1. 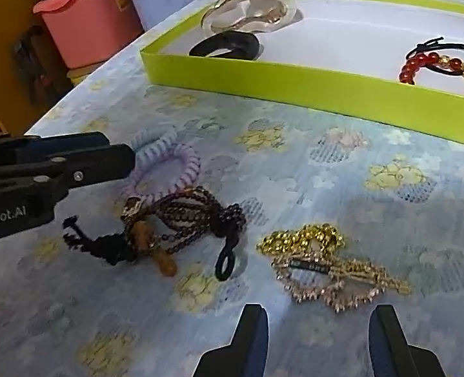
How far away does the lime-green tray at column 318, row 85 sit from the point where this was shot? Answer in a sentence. It's roughly 0.240 m from the lens.
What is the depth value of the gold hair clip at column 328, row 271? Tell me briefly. 0.160 m from the camera.
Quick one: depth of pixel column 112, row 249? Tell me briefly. Roughly 0.194 m from the viewpoint.
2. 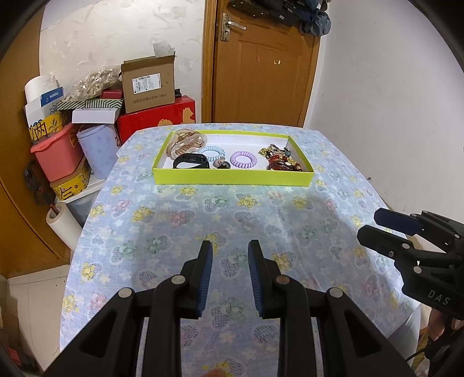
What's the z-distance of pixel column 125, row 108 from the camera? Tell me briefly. 0.636 m.
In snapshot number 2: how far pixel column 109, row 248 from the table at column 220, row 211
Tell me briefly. Roughly 0.167 m in a straight line.
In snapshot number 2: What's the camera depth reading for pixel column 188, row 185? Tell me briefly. Looks like 0.293 m.
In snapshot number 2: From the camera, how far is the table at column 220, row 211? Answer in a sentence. The depth is 0.254 m.
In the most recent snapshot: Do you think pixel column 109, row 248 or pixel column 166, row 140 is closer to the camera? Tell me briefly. Going with pixel column 109, row 248.
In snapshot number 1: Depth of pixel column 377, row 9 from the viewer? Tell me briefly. About 0.321 m from the camera.
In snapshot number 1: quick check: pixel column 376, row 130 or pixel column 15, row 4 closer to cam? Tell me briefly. Looks like pixel column 376, row 130.
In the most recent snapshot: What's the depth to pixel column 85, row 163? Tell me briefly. Estimated at 0.649 m.
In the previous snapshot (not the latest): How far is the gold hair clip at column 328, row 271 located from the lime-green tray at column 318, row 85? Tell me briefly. Roughly 0.128 m.
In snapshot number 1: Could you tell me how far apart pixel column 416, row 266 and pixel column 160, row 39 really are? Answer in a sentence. My estimate is 0.298 m.
